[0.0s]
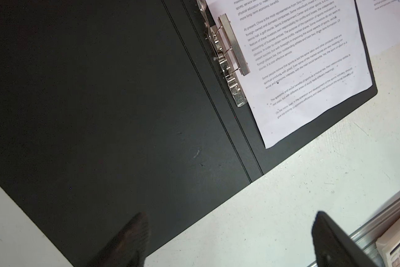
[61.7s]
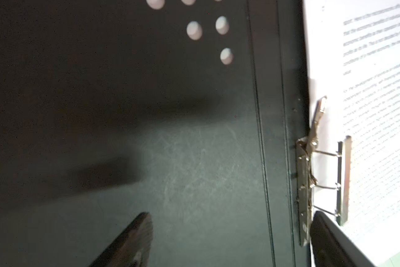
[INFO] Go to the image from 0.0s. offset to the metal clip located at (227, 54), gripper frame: right: 0.2 inches, then up: 1.1 inches, then forward: 7.8 inches
